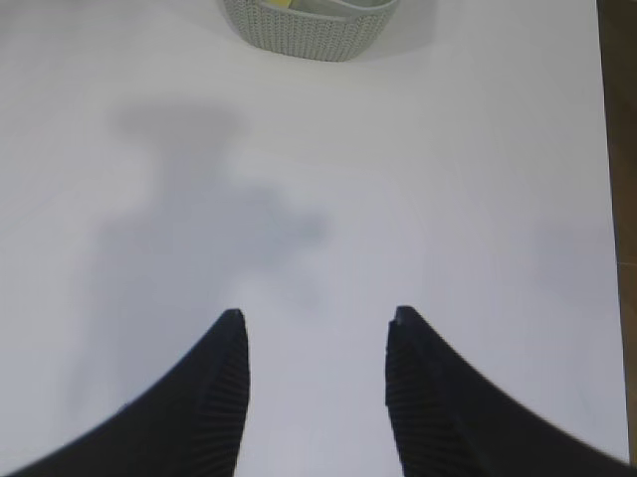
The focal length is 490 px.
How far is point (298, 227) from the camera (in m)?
0.40
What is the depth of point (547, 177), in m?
0.44
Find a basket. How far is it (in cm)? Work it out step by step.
Position in the image: (325, 30)
Edge pixels: (238, 30), (381, 30)
Size in pixels = 381 - 238 = 143 px
Actual size ≈ 12.3 cm
Depth = focal length × actual size / size in pixels = 490 × 12.3 / 143 = 42.1 cm
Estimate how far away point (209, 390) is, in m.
0.08
